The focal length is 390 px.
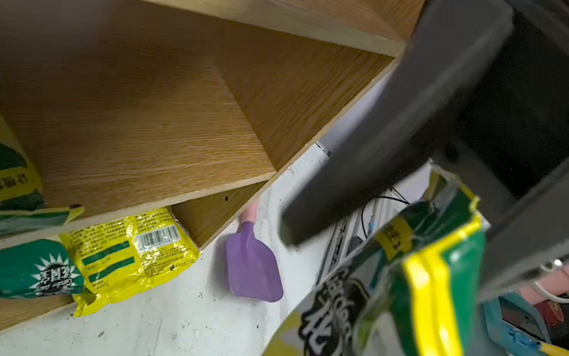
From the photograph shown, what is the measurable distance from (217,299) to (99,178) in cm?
23.8

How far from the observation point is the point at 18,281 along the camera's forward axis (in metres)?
0.31

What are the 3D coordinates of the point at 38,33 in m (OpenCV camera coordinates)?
(-0.147, -0.085, 0.284)

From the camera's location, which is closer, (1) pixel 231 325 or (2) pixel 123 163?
(2) pixel 123 163

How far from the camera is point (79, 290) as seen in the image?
1.135 feet

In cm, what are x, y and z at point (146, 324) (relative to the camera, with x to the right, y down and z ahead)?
(-11.9, 12.5, 40.3)

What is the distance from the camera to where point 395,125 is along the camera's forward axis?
102 mm

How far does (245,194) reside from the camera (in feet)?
1.23

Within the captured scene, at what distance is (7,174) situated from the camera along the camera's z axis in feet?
0.69

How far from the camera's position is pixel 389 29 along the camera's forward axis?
0.24 metres

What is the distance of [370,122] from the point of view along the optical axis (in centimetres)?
10.4

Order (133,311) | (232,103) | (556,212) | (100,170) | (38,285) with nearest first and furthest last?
(556,212)
(100,170)
(38,285)
(232,103)
(133,311)

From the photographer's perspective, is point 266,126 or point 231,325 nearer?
point 266,126

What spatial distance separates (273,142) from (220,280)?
194mm

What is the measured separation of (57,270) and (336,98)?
9.21 inches

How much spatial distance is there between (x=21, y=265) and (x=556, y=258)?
328 mm

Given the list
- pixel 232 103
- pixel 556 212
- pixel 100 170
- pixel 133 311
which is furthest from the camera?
pixel 133 311

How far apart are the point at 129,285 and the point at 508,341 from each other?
640mm

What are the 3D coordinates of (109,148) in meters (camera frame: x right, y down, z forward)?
(-0.101, -0.017, 0.267)

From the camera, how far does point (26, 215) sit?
20.4 cm

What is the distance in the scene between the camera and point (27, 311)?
0.35 meters
